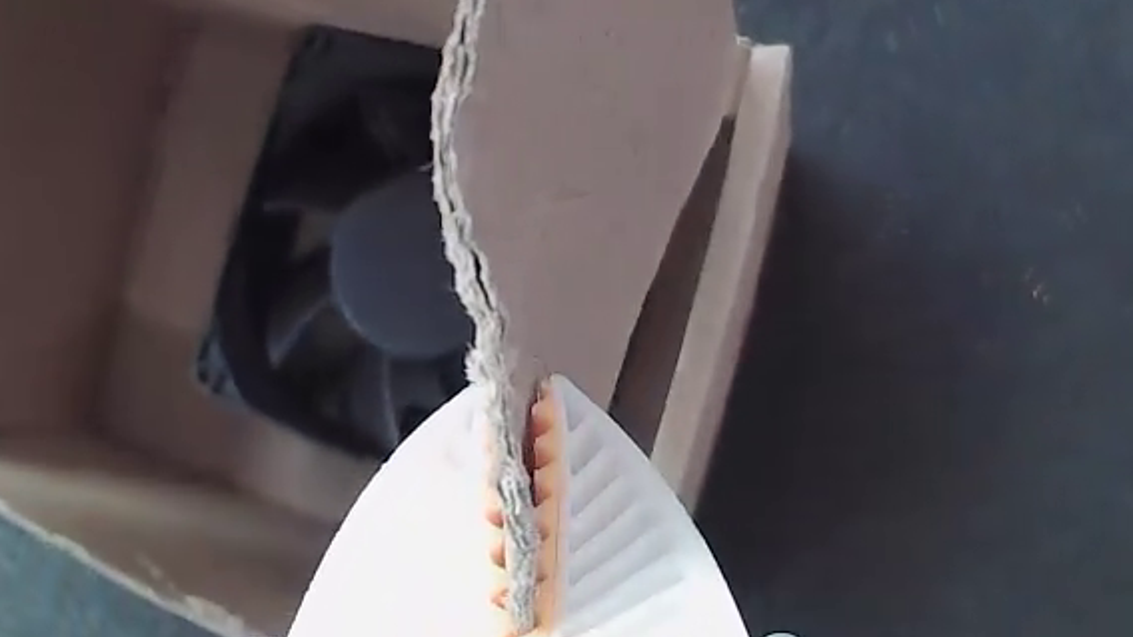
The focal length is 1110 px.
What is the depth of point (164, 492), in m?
0.257
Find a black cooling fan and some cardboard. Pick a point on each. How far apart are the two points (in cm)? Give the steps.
Black cooling fan: at (340, 332), depth ≈ 25.8 cm
Cardboard: at (68, 262), depth ≈ 27.1 cm
Offset across the image ≈ 7.8 cm
Depth offset = 27.1 - 25.8 = 1.3 cm
Distance = √(offset across the image² + depth offset²) = √(7.8² + 1.3²) = 7.9 cm
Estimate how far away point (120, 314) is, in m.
0.296
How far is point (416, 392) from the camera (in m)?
0.256
